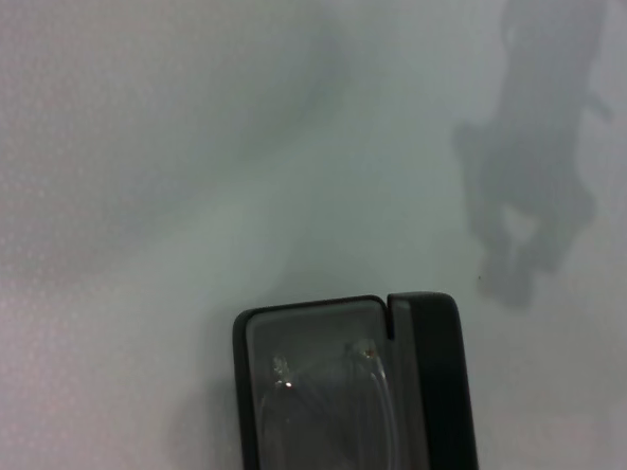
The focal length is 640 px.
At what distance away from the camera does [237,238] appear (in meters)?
0.269

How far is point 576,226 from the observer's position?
353 millimetres

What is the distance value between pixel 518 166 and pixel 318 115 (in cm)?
11.9

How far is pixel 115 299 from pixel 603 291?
261 mm

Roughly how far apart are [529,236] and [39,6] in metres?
0.250

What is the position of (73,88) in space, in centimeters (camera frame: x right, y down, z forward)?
(-9.1, -5.6, 24.8)

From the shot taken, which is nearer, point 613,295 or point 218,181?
point 218,181

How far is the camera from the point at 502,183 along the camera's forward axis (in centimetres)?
33.4

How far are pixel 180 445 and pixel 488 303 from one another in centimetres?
16.3

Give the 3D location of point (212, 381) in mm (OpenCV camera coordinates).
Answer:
(-40, 59, 257)

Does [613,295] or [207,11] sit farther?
[613,295]

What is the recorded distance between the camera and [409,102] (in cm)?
31.4

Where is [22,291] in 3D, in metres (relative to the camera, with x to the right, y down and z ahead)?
(-0.103, 0.020, 0.233)

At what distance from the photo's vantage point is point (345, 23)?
303 millimetres

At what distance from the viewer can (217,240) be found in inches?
10.43

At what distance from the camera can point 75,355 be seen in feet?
0.781

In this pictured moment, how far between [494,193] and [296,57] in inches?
4.87

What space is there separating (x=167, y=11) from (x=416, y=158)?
0.131m

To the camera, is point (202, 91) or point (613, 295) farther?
point (613, 295)

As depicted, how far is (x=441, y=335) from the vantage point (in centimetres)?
21.2

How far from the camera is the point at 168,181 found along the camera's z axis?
259 millimetres
